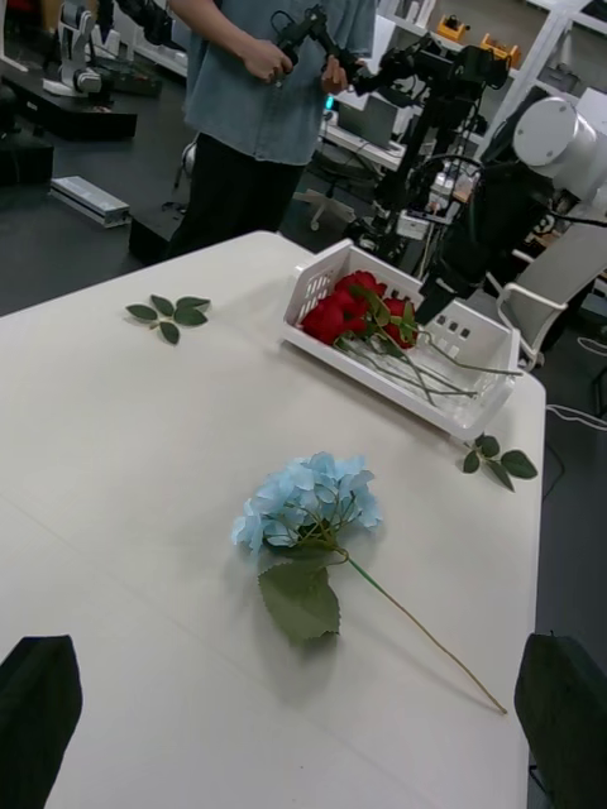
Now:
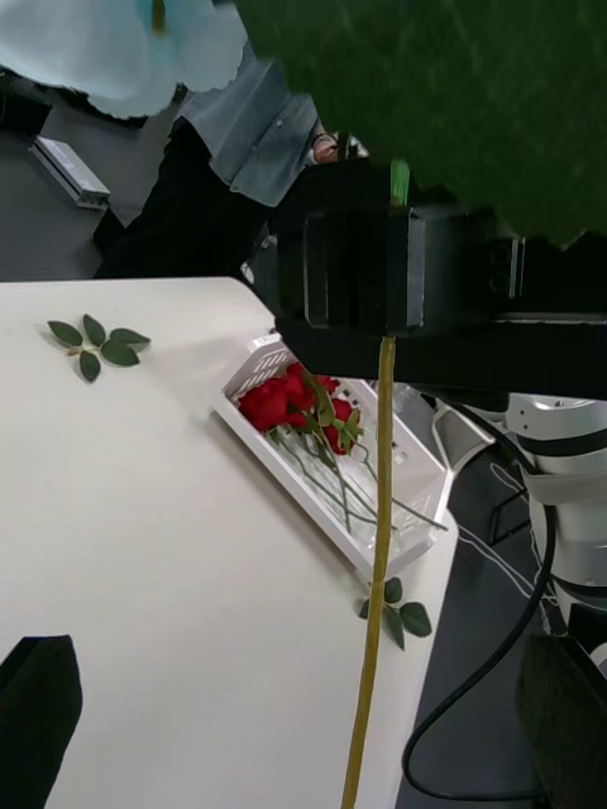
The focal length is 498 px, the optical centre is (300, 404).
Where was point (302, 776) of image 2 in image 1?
[446, 589]
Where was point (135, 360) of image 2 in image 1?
[204, 319]
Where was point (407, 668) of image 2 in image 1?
[521, 503]
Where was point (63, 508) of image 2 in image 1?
[189, 437]
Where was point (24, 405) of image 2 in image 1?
[132, 372]
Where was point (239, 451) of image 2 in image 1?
[315, 367]
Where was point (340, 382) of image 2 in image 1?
[386, 284]
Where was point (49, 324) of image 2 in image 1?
[127, 309]
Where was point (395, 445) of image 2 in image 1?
[456, 325]
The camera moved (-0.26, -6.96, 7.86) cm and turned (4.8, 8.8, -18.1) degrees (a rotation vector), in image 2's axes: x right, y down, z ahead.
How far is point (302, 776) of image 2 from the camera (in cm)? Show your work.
Match in image 1: (446, 589)
Lens distortion: too large to triangulate
Depth by eye ≈ 44.5 cm
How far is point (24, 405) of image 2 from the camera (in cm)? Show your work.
Match in image 1: (132, 372)
Lens distortion: small
Without the rotation = (132, 372) rotated by (-4.8, -8.8, 18.1) degrees = (57, 346)
Shift in y = 346 - 405 = -59 px
Pixels from centre = 346 - 404 = -58 px
Depth = (focal length × move down - pixels from centre × move ahead) / shift = (498 × (-6.96) - (-58) × 7.86) / (-59) = (-3466.08 - (-455.88)) / (-59) = -3010.2 / (-59) = 51.0 cm
